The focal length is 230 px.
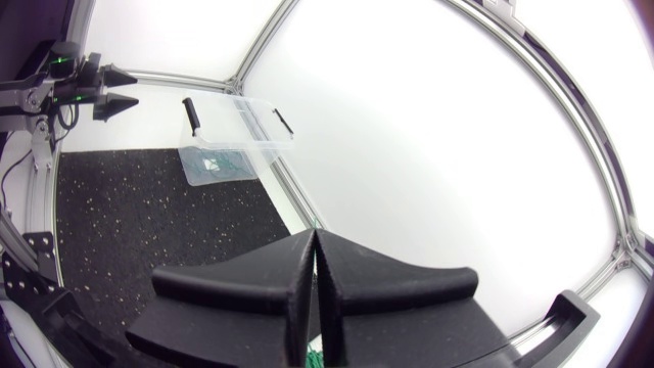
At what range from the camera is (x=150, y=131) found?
54.3cm

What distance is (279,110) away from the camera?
2.682 ft

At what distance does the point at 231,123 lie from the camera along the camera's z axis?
0.64 meters

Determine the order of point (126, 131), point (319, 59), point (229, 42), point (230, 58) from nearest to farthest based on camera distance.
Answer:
point (126, 131), point (319, 59), point (229, 42), point (230, 58)

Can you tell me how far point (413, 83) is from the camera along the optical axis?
0.52 metres

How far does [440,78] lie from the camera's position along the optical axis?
476mm

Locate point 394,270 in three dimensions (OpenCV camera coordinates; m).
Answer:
(0.018, 0.023, 0.050)

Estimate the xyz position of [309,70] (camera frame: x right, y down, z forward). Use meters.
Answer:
(-0.028, -0.343, 0.726)

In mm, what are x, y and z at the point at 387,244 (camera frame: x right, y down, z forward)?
(191, 197, 593)

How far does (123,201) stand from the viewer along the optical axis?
1.212ft

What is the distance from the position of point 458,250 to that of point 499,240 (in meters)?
0.11

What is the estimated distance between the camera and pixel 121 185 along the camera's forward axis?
0.39 metres

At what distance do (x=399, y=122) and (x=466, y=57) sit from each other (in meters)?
0.25

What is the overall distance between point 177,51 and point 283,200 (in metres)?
0.68

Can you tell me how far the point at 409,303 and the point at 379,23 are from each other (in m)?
0.71

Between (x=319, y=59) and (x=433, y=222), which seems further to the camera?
(x=319, y=59)

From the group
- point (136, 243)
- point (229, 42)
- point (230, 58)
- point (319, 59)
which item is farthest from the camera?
point (230, 58)

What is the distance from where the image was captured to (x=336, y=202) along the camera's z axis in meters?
0.69

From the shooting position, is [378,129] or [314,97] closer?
[378,129]

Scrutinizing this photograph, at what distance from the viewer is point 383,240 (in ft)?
1.97

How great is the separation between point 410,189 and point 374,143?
15.5 centimetres

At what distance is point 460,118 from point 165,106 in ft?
2.85
